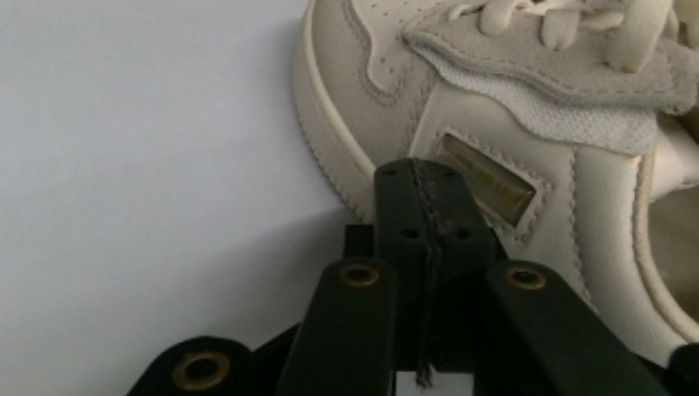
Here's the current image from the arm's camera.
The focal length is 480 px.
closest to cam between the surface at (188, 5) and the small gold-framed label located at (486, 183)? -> the small gold-framed label located at (486, 183)
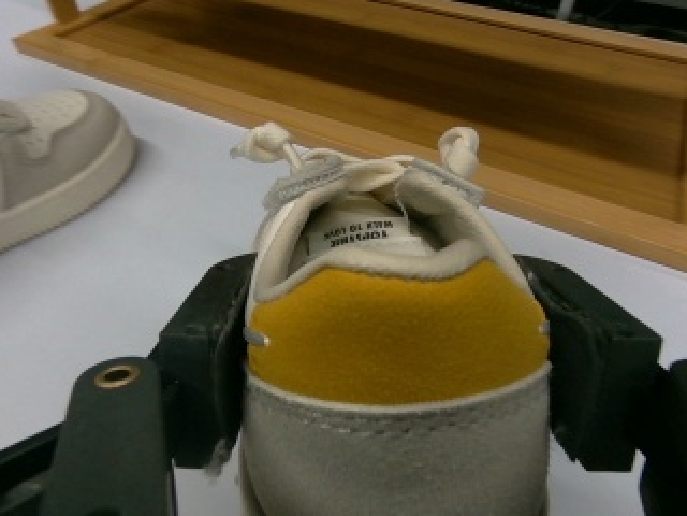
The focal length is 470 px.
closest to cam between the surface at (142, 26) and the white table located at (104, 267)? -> the white table located at (104, 267)
